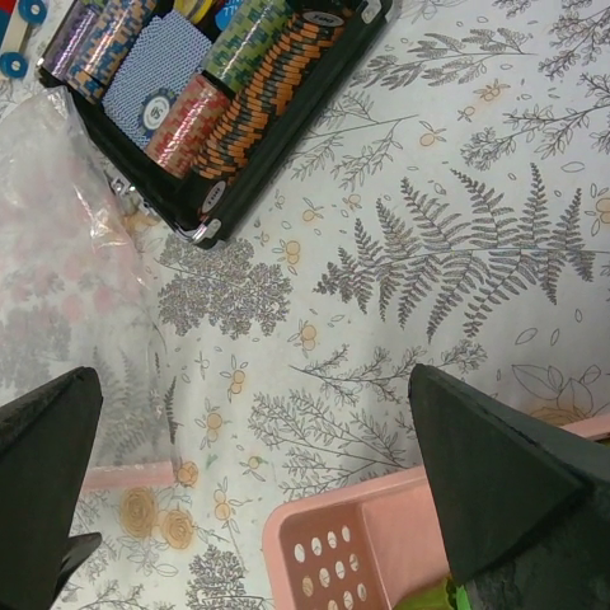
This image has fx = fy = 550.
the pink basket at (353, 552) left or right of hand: right
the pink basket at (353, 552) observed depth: 29 centimetres
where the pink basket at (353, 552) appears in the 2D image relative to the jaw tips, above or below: below
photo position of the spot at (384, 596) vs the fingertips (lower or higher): lower
